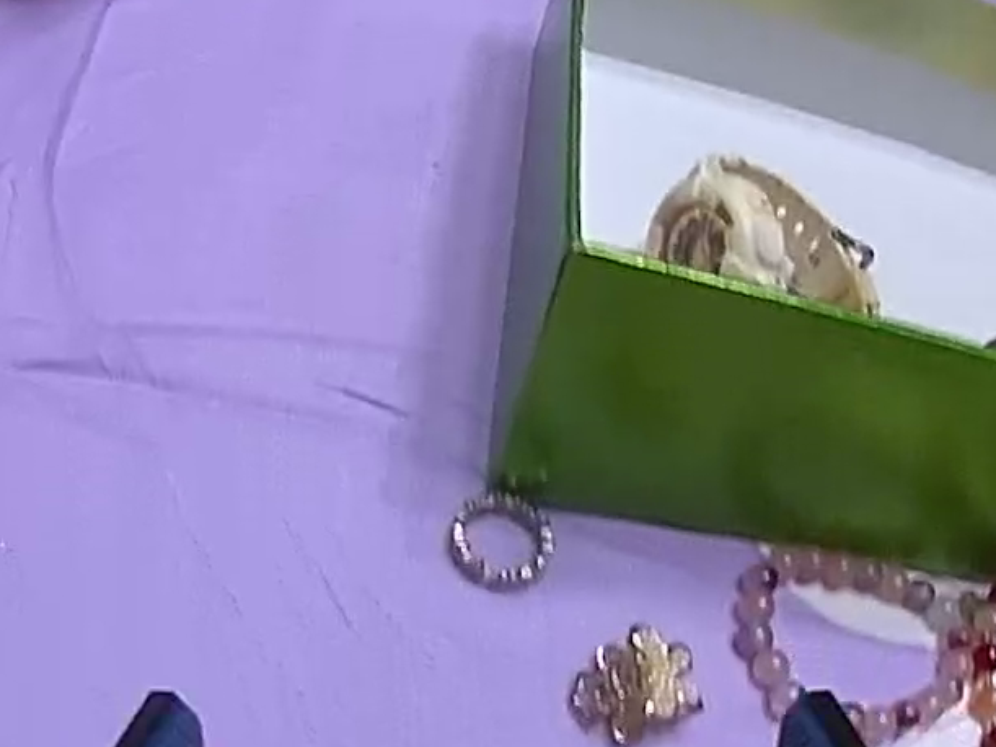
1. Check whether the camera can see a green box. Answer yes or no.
Yes.
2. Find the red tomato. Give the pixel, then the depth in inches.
Can't see any red tomato.
